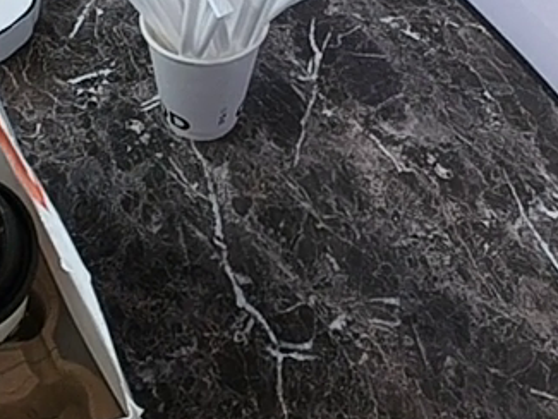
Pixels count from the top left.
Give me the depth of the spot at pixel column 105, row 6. approx. 52.7 centimetres
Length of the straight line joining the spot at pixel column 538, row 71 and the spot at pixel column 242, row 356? approx. 43.6 centimetres
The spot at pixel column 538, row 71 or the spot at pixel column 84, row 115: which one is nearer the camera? the spot at pixel column 84, row 115
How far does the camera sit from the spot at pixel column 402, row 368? approx. 40.1 centimetres
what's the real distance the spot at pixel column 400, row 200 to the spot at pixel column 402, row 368 approx. 13.6 centimetres
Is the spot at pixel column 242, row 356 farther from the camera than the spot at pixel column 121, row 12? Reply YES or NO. NO
